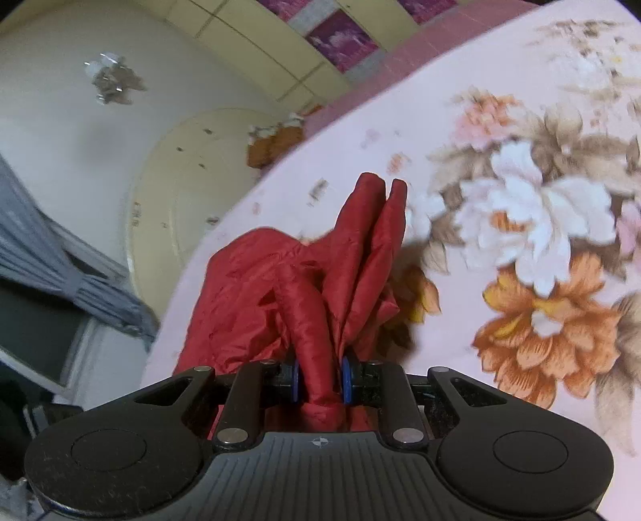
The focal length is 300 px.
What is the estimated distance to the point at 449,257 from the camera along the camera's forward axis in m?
0.208

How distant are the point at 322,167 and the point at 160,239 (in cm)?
94.7

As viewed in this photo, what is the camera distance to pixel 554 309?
0.132m

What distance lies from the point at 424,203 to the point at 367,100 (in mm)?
1315

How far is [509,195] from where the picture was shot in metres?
0.190

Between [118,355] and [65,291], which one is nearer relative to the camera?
[65,291]

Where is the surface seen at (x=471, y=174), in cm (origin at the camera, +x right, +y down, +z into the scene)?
(13.0, -9.0, 22.9)

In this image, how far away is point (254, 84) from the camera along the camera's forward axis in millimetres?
2022

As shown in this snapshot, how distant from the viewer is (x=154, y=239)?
3.634ft

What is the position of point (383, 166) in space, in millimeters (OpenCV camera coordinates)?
(76, -138, 352)

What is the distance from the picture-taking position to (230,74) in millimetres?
1861

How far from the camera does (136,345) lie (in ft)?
3.245

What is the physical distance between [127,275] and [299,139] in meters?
1.190

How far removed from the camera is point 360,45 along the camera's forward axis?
5.655 feet

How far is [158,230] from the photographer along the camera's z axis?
44.73 inches

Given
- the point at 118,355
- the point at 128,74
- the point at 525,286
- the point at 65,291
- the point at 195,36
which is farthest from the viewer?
the point at 195,36

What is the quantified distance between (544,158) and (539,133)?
0.114 feet

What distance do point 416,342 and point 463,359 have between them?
0.039 m

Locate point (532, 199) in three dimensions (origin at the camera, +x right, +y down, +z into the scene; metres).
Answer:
(0.152, -0.056, 0.173)

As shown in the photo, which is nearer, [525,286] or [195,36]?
[525,286]

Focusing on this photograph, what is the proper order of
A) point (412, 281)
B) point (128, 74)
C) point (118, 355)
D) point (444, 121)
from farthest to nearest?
point (128, 74) → point (118, 355) → point (444, 121) → point (412, 281)

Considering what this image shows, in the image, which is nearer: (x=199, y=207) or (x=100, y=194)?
(x=100, y=194)

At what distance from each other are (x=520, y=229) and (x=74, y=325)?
1.294 meters
